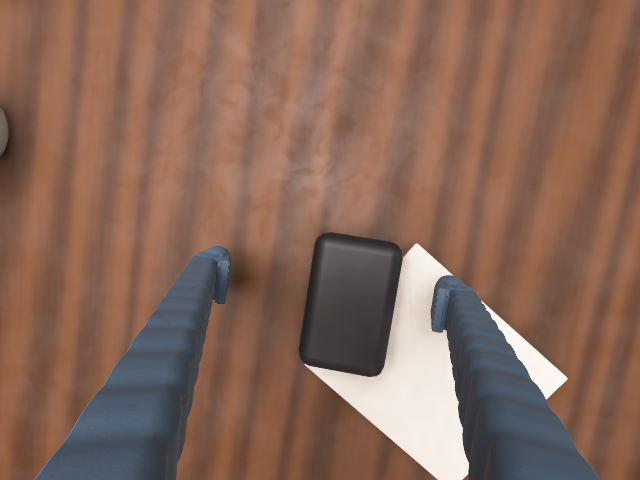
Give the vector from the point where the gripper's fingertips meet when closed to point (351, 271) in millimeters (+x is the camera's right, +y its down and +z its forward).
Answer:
(20, -12, 1)

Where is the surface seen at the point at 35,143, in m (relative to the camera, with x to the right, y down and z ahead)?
(-0.304, -0.103, 0.333)

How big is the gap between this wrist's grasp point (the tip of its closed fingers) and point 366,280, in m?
0.035

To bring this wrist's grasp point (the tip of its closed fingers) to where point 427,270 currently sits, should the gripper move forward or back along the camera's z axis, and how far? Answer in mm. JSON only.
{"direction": "forward", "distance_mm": 26}

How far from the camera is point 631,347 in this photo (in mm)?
332

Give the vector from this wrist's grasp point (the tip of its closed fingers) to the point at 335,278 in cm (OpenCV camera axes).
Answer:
(0.5, -0.5, 0.3)

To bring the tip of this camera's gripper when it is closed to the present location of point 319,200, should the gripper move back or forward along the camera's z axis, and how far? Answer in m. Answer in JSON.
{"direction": "forward", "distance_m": 0.028}

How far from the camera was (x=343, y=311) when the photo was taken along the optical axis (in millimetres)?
304

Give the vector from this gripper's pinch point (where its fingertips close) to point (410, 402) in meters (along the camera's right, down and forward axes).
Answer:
(0.089, 0.135, 0.041)

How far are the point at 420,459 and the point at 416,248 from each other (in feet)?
0.776

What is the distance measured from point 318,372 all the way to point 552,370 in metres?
0.250

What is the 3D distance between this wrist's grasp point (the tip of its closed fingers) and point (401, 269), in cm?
8.1

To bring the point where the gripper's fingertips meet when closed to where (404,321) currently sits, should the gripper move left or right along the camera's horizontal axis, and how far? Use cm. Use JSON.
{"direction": "right", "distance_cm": 8.0}

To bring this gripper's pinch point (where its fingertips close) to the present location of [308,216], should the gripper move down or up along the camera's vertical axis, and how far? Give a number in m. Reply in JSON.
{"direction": "up", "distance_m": 0.068}

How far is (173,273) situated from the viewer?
341 mm

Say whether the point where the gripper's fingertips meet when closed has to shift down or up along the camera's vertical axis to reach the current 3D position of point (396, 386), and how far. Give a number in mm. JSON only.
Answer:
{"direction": "down", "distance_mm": 117}

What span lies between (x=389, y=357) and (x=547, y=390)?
0.566 feet

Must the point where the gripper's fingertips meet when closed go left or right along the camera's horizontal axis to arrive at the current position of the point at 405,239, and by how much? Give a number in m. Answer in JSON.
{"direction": "right", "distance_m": 0.080}

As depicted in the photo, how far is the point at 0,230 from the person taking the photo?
13.52 inches

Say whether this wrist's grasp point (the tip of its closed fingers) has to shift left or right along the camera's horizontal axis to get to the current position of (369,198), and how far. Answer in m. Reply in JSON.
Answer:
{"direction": "right", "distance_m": 0.042}
